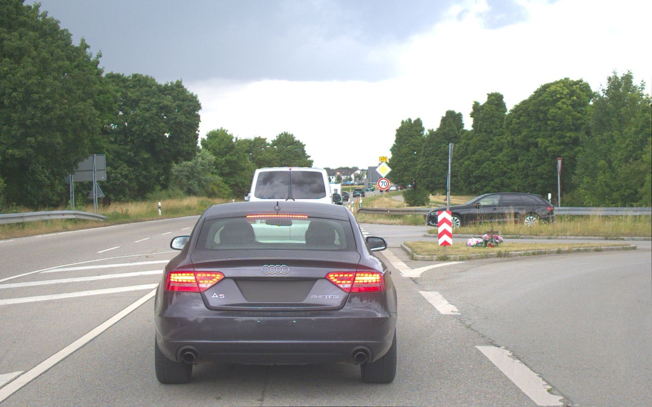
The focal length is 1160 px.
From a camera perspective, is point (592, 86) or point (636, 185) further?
point (592, 86)

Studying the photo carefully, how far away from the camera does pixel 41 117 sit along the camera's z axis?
4876cm

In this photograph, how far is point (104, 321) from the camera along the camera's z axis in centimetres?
1321

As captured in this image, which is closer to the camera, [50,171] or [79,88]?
[79,88]

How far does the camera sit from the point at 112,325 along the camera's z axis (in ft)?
42.2

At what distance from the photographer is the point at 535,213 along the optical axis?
39.8 meters

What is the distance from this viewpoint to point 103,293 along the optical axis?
1667 cm

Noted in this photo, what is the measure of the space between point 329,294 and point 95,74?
158 ft

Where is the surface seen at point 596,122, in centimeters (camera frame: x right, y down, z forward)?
(1783, -498, 7619)

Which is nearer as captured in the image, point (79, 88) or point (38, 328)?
point (38, 328)

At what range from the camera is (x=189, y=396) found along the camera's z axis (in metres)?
8.11

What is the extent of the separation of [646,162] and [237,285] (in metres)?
50.2

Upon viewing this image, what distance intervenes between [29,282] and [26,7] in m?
37.9

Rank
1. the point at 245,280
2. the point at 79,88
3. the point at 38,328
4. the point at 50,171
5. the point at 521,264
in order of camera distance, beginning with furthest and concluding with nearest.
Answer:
the point at 50,171 > the point at 79,88 > the point at 521,264 > the point at 38,328 > the point at 245,280

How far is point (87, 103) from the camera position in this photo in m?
51.4

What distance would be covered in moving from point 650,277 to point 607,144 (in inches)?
2023

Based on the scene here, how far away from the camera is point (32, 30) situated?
168ft

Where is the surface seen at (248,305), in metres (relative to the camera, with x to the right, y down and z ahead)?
(-0.50, 0.70, 7.80)

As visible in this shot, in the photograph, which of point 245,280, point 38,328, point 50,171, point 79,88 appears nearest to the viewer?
point 245,280

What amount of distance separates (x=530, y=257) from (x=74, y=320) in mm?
14654

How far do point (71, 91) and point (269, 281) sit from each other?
44285mm

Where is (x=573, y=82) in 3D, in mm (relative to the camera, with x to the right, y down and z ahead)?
(16686, -7783, 77722)

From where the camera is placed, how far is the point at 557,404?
8.16m
